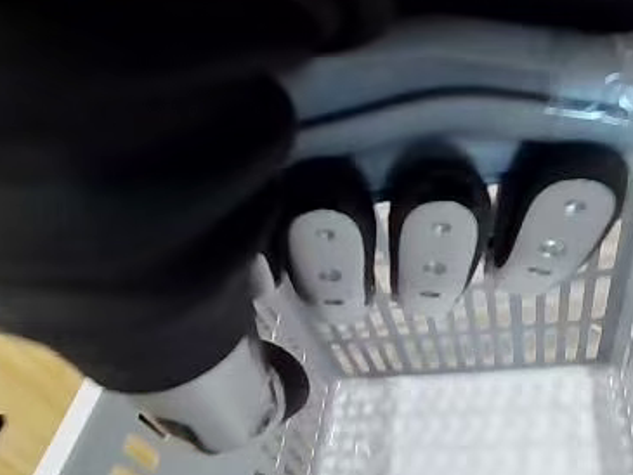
The surface at 522,234 lies at roughly 8.8 centimeters from the camera.
The estimated distance from the surface at 581,75 to the surface at 522,234 is 2.6 centimeters.
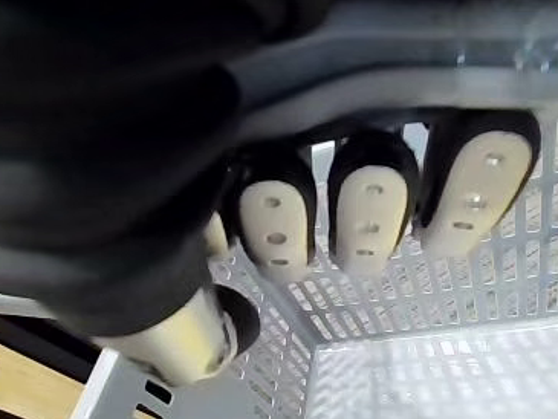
The surface at 225,149 lies at roughly 7.0 centimeters from the camera.
The estimated distance from the surface at 421,196 to the surface at 22,236 is 7.0 centimeters.
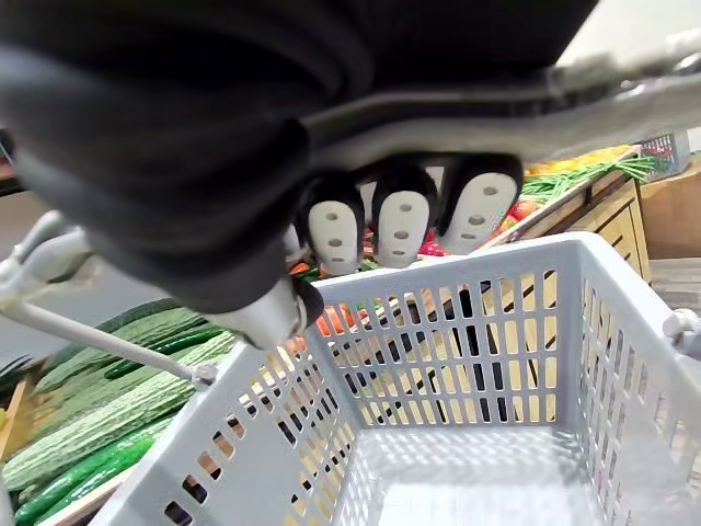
The surface at 218,186 lies at roughly 5.7 centimeters from the camera.
The estimated distance from the surface at 440,128 to the surface at 218,186 is 4.8 centimeters.
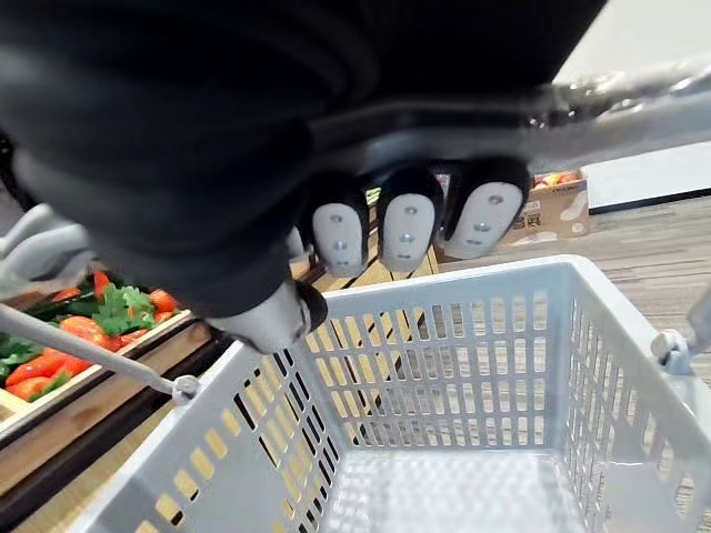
The surface at 464,515 lies at roughly 28.6 centimeters from the camera.
The estimated distance from the surface at 464,515 to the surface at 266,423 is 18.7 centimeters.
